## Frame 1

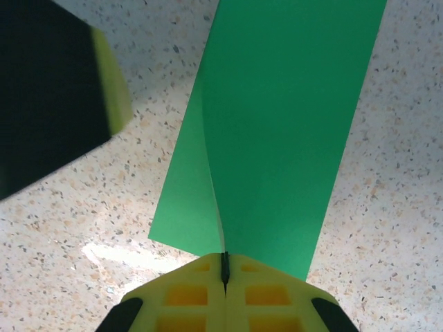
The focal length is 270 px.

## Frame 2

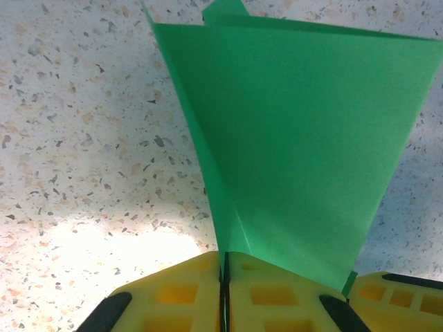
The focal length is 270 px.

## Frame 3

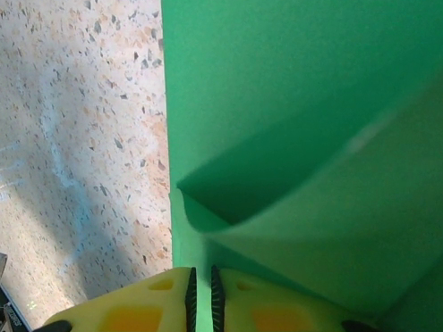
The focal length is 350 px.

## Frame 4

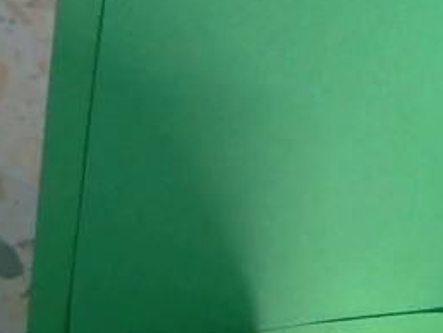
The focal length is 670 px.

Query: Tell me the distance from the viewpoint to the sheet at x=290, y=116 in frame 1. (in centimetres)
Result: 16.5 centimeters.
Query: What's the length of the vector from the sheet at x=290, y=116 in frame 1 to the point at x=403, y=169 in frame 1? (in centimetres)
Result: 7.8 centimeters.
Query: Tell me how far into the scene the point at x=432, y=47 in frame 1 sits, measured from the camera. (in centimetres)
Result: 16.4 centimeters.
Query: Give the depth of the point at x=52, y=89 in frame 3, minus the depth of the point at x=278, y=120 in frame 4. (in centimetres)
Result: 4.6 centimeters.
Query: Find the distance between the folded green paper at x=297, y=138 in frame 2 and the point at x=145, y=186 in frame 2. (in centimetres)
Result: 7.1 centimeters.
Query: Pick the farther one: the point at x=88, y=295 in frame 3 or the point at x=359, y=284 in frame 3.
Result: The point at x=88, y=295 in frame 3.
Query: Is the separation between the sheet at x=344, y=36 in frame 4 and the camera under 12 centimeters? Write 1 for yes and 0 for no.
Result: 1
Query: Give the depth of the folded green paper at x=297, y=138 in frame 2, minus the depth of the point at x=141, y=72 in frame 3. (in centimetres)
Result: 3.3 centimeters.
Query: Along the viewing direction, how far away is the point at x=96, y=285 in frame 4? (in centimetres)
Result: 7.6 centimeters.
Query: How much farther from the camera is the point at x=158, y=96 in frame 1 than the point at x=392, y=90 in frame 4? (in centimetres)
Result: 7.1 centimeters.
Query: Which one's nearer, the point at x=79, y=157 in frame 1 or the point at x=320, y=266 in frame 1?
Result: The point at x=79, y=157 in frame 1.
